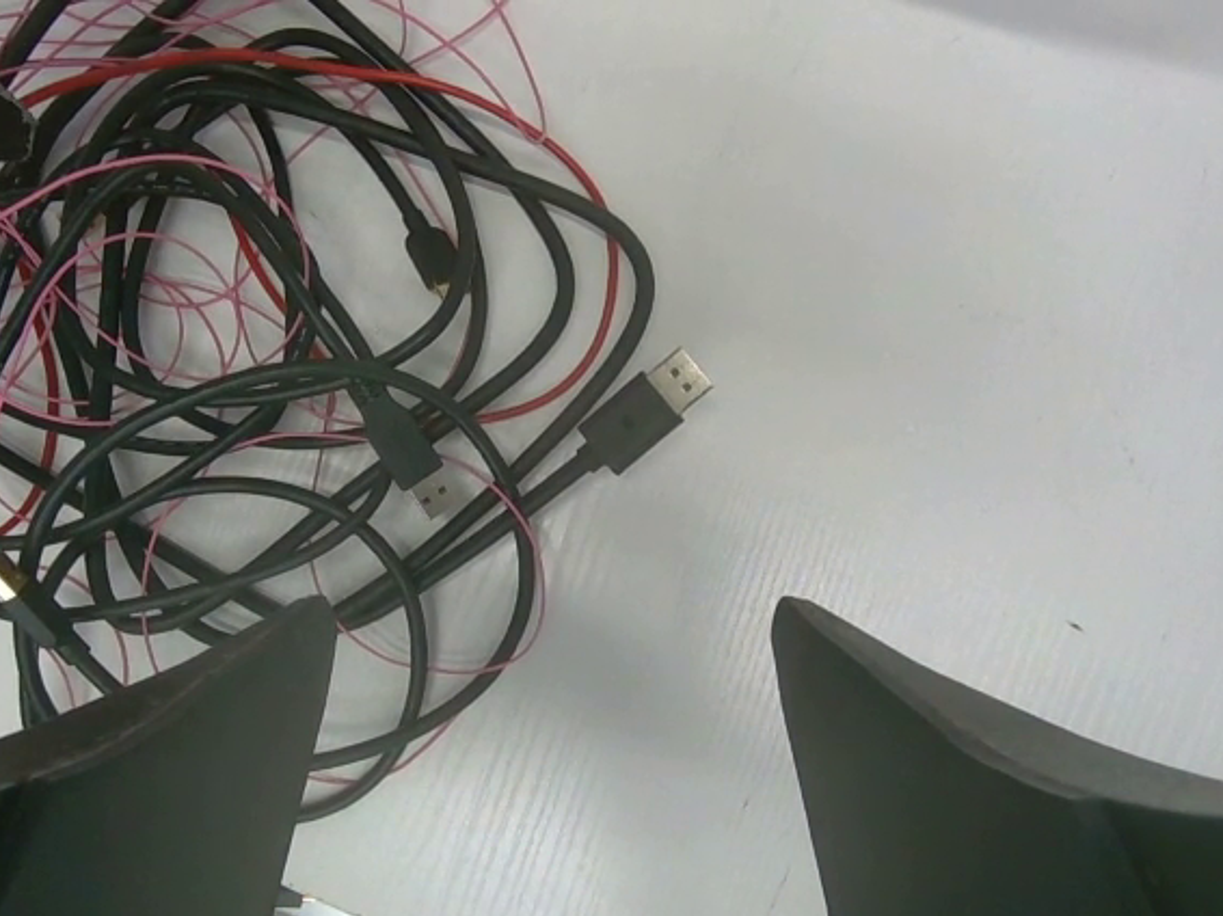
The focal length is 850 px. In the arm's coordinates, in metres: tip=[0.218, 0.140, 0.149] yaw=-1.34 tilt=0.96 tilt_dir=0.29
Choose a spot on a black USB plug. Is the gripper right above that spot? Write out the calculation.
Black USB plug: at (640, 415)
Spot straight below the gripper: (585, 613)
Error right in the image ≈ 0.018 m
Error up in the image ≈ 0.060 m
Image right, in the arm's axes = (cos(yaw), sin(yaw)) = (cos(-1.34), sin(-1.34)) = (0.229, -0.973)
Image up, in the arm's axes = (-sin(yaw), cos(yaw)) = (0.973, 0.229)
Move = error right × image right + error up × image up = 0.018 × (0.229, -0.973) + 0.060 × (0.973, 0.229) = (0.063, -0.004) m
Target = tip + move = (0.218, 0.140) + (0.063, -0.004) = (0.281, 0.136) m
Distance to move = √(0.063² + (-0.004)²) = 0.063 m
Lined up (within 0.02 m)? 0.063 ≥ 0.02, so no
